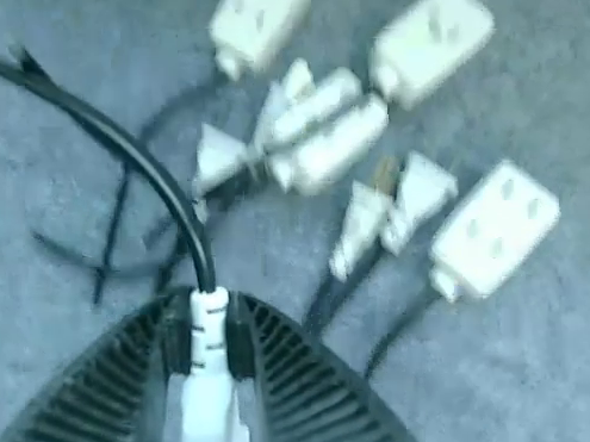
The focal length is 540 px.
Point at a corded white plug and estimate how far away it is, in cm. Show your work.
Position in the image: (423, 45)
Edges: (402, 16), (452, 72)
Span in the image = sqrt((452 - 402)**2 + (72 - 16)**2) = 75 px
Actual span ~ 3.3 cm
Distance from the camera = focal length * actual span / span in the image = 540 * 3.3 / 75 = 23.8 cm
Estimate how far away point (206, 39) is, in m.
0.27
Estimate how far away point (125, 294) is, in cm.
26.5
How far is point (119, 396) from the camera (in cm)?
9.1
